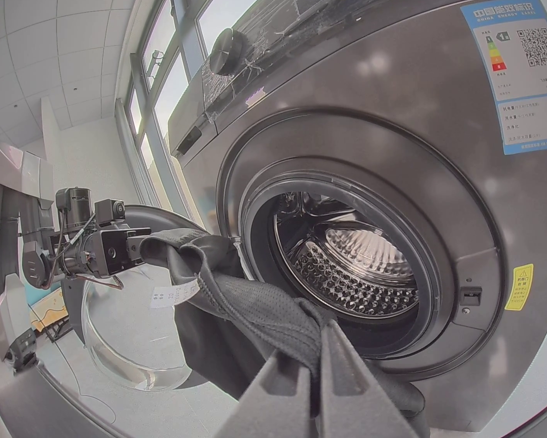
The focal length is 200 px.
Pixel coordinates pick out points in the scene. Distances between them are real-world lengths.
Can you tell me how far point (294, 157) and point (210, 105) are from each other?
0.150m

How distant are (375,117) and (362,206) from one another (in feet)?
0.275

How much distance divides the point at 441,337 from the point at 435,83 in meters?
0.272

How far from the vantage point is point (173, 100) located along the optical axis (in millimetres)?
1791

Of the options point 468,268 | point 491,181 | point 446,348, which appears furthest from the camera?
point 446,348

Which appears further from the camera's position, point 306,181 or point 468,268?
point 306,181

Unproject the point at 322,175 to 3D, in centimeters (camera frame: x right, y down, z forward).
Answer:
(5.1, -4.5, 20.1)

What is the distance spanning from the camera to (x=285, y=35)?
0.145 metres

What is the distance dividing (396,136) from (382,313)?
13.46 inches

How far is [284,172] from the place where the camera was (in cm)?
24.3

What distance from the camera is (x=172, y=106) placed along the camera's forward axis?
72.86 inches

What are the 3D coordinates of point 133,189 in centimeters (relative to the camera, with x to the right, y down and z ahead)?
(-253.6, -50.1, 330.3)

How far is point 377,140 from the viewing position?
14.7 cm

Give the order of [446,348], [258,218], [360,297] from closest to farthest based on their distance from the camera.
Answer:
[446,348]
[258,218]
[360,297]

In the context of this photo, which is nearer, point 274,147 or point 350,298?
point 274,147

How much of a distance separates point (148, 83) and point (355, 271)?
306.4 cm

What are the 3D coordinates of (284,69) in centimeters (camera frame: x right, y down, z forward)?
(0.6, -14.5, 16.8)

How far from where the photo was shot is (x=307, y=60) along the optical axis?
15.0 cm

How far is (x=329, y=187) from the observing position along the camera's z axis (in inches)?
7.89

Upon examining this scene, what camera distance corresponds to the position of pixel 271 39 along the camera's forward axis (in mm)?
157

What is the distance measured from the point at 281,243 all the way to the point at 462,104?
1.295ft

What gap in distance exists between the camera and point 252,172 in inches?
11.17

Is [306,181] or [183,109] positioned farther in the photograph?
[183,109]
